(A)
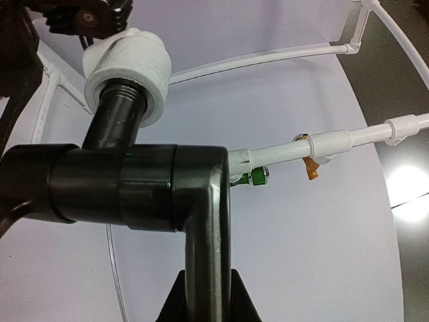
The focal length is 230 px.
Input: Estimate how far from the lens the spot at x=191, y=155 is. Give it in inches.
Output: 2.5 inches
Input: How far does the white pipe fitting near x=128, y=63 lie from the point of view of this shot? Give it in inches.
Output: 3.1 inches
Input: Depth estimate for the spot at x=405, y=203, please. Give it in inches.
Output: 23.2 inches
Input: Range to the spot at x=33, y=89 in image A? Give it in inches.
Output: 5.4 inches
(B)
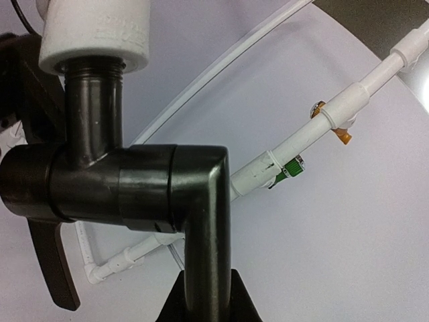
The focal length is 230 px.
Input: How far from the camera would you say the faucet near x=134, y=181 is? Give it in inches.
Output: 2.3 inches
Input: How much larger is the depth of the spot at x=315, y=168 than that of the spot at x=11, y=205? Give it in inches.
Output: 21.6 inches
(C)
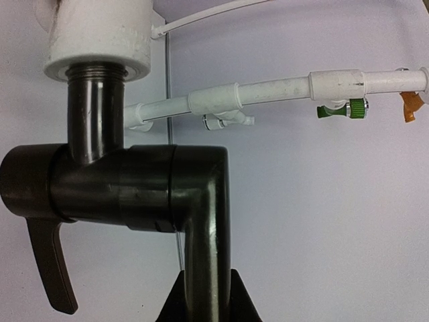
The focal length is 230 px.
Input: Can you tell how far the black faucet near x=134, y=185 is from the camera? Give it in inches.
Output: 2.3 inches
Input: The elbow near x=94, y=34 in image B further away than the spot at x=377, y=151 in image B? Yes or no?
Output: no
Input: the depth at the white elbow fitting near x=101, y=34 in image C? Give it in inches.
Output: 2.0 inches
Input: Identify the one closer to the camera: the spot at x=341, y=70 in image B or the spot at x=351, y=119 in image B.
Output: the spot at x=351, y=119 in image B
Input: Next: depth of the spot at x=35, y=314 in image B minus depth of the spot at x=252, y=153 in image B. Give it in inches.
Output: -16.6 inches
